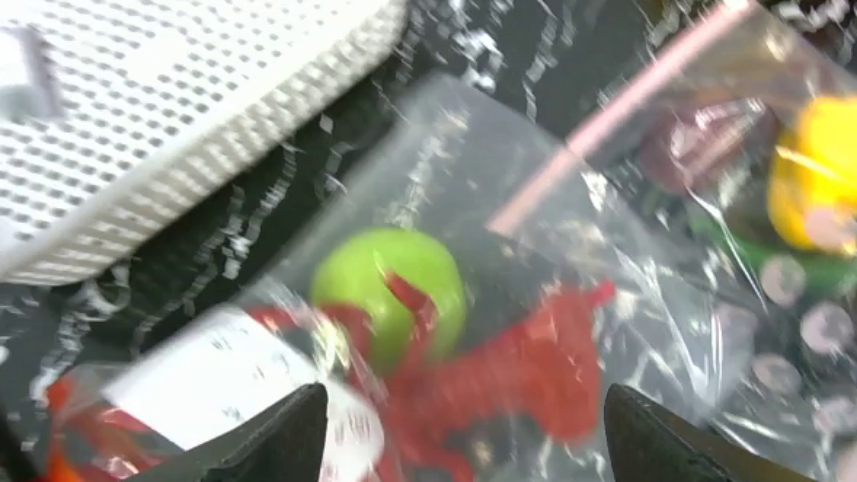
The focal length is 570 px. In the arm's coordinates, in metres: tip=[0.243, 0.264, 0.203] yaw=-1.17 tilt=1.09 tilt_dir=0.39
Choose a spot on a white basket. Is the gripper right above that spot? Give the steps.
White basket: pixel (185, 70)
Where the gripper would land: (463, 429)
Offset right in the picture ~ -0.179 m
Offset up in the picture ~ 0.227 m
Picture right, in the arm's axes = (cos(yaw), sin(yaw)) = (cos(-1.17), sin(-1.17)) = (0.390, -0.921)
Picture up, in the arm's axes = (-sin(yaw), cos(yaw)) = (0.921, 0.390)
Move = offset right * picture right + offset up * picture up = -0.179 * (0.390, -0.921) + 0.227 * (0.921, 0.390) = (0.139, 0.253) m
Target = tip + move = (0.243, 0.264) + (0.139, 0.253) = (0.382, 0.517) m
Distance to move = sqrt(0.139**2 + 0.253**2) = 0.289 m
Lined up (within 0.02 m)? 0.289 >= 0.02, so no
